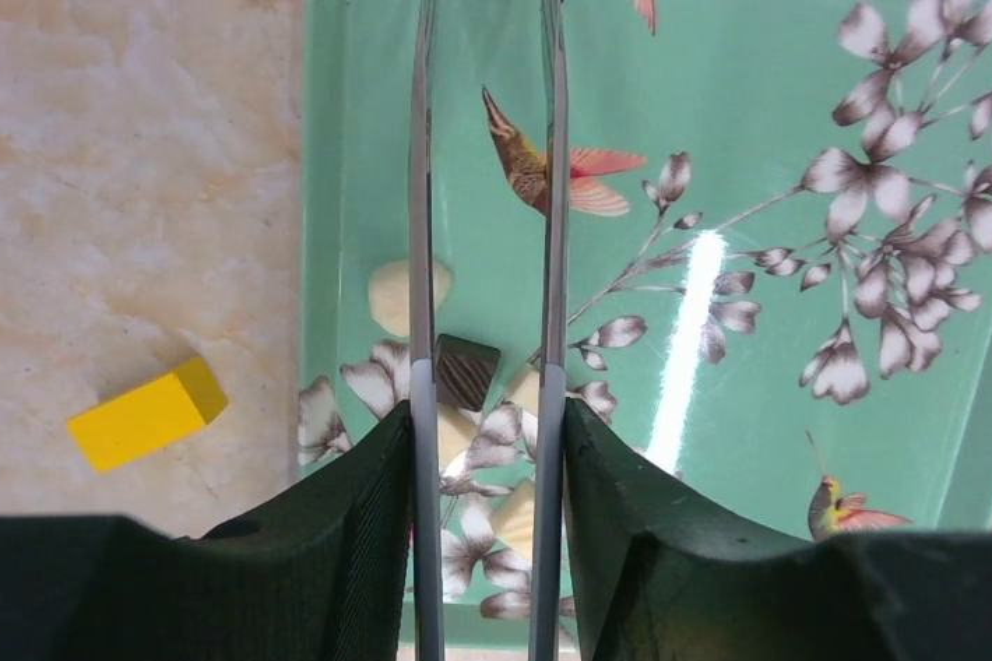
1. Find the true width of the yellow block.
2.5 cm
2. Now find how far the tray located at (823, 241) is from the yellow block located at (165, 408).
27.3 cm
